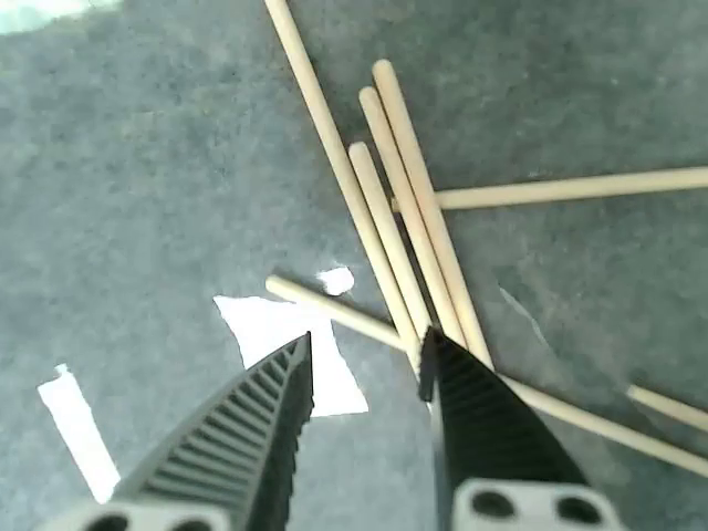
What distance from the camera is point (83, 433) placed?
192 mm

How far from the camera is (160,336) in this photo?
0.178 m

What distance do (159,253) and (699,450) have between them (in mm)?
207

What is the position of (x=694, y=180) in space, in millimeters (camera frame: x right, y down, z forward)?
(106, -27, 156)

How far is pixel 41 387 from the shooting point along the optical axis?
18.7 cm

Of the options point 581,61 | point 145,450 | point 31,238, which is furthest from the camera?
point 145,450

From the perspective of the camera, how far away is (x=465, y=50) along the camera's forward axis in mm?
149

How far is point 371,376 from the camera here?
7.07 inches

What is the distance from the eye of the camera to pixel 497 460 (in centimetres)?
8.4

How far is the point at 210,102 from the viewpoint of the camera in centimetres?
15.5

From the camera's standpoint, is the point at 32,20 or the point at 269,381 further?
the point at 32,20

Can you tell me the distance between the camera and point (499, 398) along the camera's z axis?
0.102 m

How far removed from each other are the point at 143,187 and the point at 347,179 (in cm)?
6.7

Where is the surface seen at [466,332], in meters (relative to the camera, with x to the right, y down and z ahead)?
(0.037, 0.022, 0.162)

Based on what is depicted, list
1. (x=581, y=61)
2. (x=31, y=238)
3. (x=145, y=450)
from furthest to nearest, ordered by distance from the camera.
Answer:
(x=145, y=450), (x=31, y=238), (x=581, y=61)

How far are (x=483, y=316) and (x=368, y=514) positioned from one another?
9.3 centimetres

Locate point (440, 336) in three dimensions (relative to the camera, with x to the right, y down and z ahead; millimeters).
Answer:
(22, 18, 125)

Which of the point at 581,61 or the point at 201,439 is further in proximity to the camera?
the point at 581,61

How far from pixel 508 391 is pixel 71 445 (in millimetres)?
172

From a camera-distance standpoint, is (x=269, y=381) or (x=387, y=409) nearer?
(x=269, y=381)

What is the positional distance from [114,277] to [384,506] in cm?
13.2

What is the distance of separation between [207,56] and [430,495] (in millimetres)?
174

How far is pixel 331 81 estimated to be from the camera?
5.99 inches
